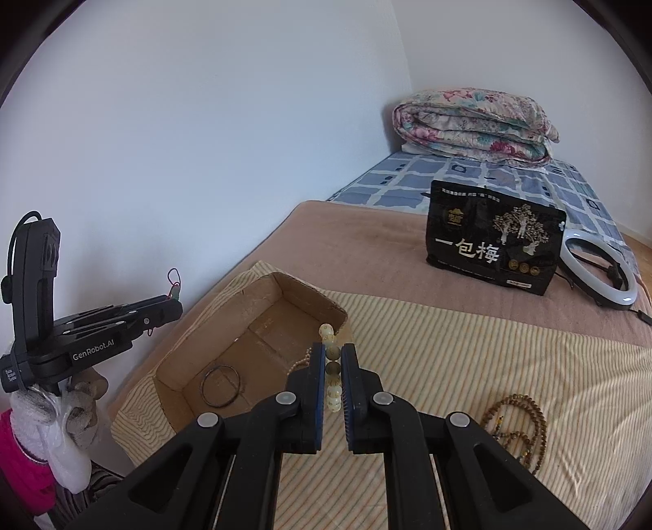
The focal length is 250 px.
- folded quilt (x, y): (472,122)
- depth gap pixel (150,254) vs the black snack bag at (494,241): 6.2 cm
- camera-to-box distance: 39.5 cm
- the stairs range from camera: Stairs not visible
